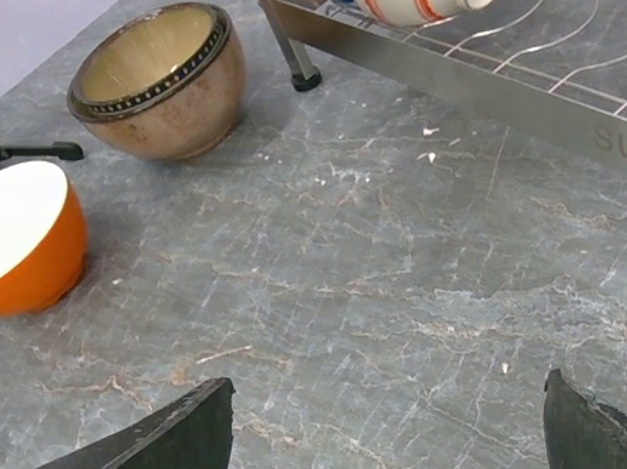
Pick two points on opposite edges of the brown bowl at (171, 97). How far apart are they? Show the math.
True size ≈ 12.4 cm
Edges: (72, 80), (244, 80)
Size in pixels = 244 - 72 = 172 px
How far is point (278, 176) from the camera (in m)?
0.418
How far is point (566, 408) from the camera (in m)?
0.130
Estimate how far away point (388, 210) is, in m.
0.367
